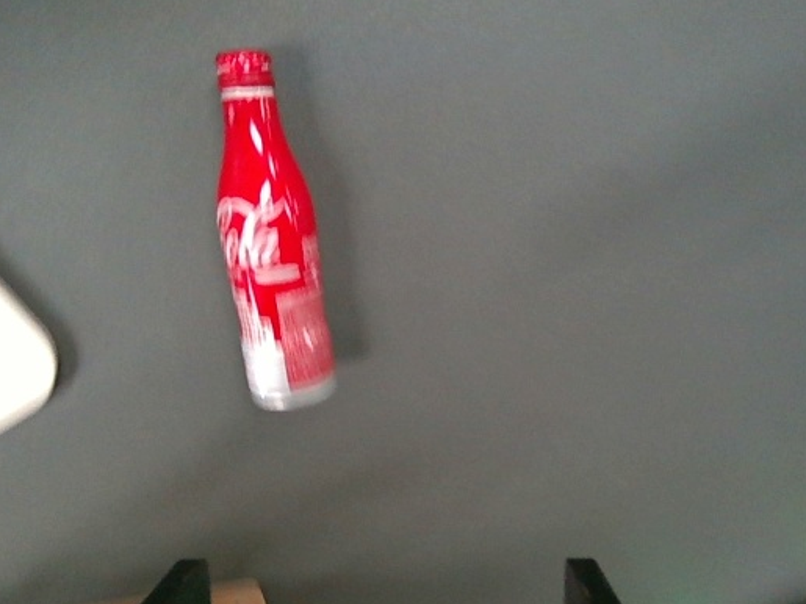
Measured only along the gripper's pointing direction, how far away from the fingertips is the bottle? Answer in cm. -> 17.0 centimeters
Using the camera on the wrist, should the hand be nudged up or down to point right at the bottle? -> Up
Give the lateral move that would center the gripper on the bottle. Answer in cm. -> 6.9 centimeters to the left
